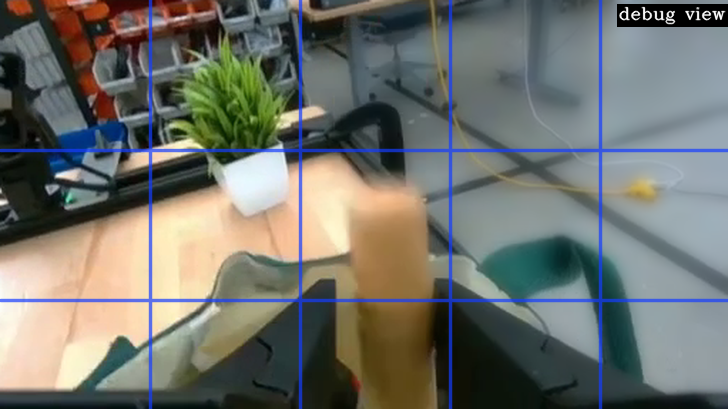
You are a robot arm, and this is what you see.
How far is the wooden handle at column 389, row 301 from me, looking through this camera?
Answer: 9 cm
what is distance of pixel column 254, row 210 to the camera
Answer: 48 cm
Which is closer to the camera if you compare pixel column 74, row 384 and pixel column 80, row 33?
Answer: Pixel column 74, row 384
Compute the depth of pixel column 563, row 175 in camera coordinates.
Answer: 213 cm
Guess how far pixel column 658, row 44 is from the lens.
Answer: 348 cm
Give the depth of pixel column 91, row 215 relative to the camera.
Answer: 52 cm
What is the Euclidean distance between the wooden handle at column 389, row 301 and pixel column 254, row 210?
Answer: 41 cm
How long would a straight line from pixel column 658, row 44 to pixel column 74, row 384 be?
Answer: 415 cm
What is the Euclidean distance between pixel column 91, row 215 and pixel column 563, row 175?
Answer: 202 cm
